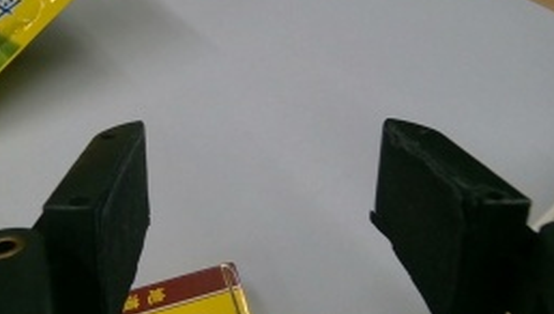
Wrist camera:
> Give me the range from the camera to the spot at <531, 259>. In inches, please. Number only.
3
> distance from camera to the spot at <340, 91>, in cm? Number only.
31
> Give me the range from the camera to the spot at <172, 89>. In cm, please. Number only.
30
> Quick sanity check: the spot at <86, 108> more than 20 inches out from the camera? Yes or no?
no
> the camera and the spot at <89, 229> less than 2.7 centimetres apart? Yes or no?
no
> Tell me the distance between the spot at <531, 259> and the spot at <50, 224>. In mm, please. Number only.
69
